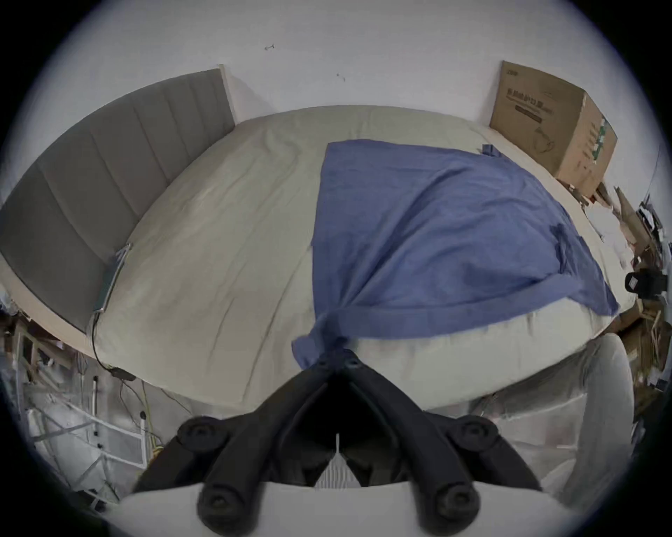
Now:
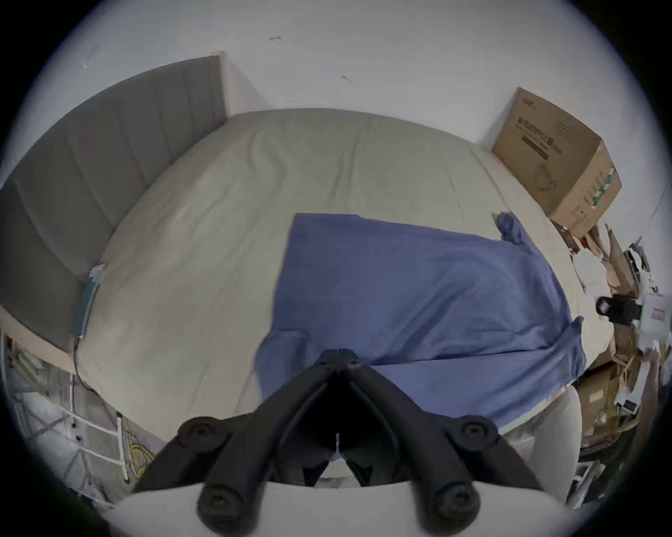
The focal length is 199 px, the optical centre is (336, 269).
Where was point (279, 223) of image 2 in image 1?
[302, 183]
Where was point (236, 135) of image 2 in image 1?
[248, 134]
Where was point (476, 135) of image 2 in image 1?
[473, 113]
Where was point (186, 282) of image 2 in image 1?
[216, 237]
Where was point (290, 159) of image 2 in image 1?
[303, 142]
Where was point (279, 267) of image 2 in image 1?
[307, 211]
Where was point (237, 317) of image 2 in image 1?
[268, 254]
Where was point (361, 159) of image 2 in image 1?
[368, 135]
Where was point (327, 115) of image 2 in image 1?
[329, 109]
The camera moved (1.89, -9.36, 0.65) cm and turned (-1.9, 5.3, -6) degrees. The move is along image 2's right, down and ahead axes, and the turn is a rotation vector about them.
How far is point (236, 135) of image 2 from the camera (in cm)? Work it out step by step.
In image 1: (248, 134)
Lens distortion: too large to triangulate
Estimated depth ≈ 52.7 cm
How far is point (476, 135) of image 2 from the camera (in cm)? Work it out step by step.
In image 1: (473, 113)
Lens distortion: too large to triangulate
Estimated depth ≈ 77.7 cm
